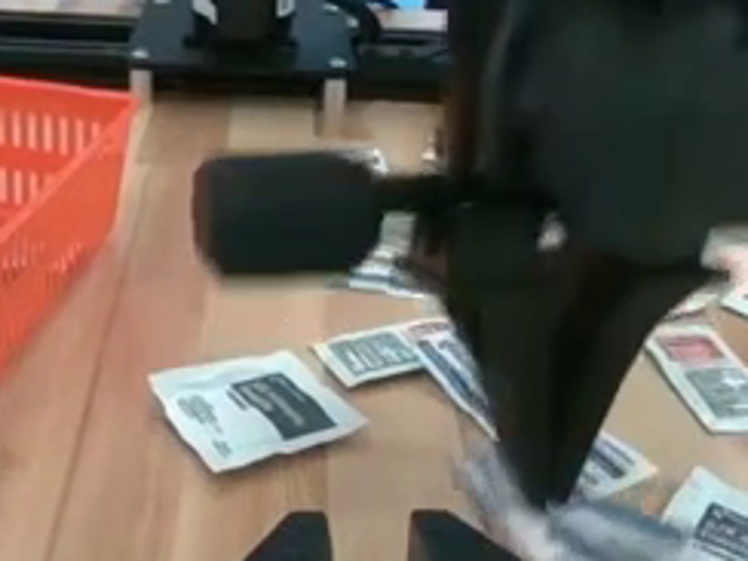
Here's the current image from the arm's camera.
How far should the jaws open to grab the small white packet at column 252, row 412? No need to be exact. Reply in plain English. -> The small white packet at column 252, row 412 is approximately 5 cm in width.
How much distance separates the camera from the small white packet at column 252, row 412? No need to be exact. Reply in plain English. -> From the viewpoint of this photo, the small white packet at column 252, row 412 is 33 cm away.
